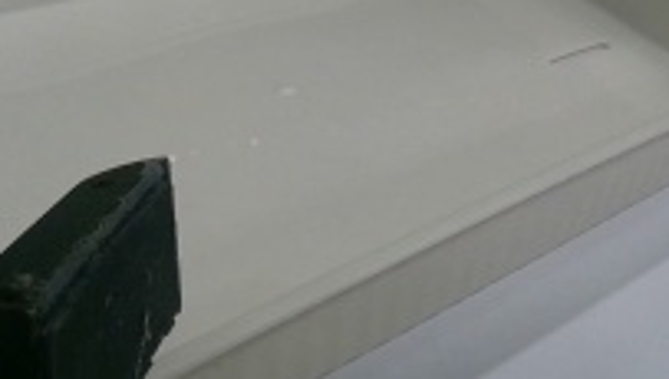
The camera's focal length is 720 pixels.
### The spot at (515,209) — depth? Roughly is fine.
Roughly 18 centimeters.

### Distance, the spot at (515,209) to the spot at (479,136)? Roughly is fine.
It's about 7 centimeters.

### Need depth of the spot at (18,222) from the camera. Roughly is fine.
Estimated at 21 centimeters.

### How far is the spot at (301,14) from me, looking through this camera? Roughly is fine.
I'd estimate 29 centimeters.

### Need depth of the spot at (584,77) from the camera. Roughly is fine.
Its depth is about 27 centimeters.

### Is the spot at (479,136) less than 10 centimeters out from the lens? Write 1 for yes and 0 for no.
0

